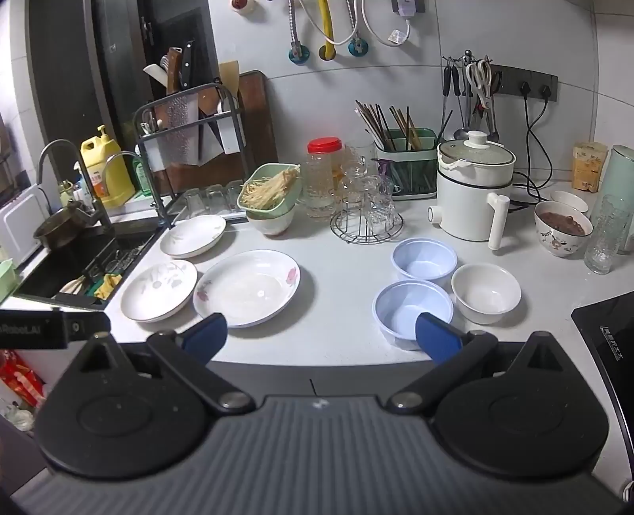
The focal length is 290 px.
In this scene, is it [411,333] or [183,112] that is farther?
[183,112]

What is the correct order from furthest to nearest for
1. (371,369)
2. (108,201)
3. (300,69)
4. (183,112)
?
(108,201) > (300,69) > (183,112) > (371,369)

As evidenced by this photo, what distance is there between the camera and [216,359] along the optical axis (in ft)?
1.355

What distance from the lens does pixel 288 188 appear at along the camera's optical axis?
608mm

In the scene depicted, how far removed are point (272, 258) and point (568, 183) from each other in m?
1.024

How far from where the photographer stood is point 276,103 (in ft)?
2.449

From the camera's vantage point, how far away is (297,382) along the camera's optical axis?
42.3cm

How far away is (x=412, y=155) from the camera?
68.7 centimetres

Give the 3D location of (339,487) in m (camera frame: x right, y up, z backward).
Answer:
(0.003, -0.038, -0.034)

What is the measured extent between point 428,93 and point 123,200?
1.144 meters

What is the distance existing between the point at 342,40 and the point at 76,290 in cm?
109.3

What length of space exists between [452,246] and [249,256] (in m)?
0.423

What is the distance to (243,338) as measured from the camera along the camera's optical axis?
446 millimetres

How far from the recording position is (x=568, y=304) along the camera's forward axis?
0.384 metres

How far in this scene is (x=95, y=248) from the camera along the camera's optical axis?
36.27 inches

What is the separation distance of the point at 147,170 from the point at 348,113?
0.571m

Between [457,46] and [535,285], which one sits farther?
[457,46]

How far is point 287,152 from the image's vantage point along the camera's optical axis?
821 millimetres

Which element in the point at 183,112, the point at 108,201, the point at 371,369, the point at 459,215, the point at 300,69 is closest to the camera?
the point at 371,369

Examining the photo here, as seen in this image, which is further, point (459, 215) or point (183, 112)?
point (183, 112)

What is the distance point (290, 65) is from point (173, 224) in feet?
1.841

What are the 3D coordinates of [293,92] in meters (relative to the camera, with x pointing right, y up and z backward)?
(-0.078, 0.410, -0.727)

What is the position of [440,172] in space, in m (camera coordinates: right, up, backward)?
(0.251, 0.149, -0.573)
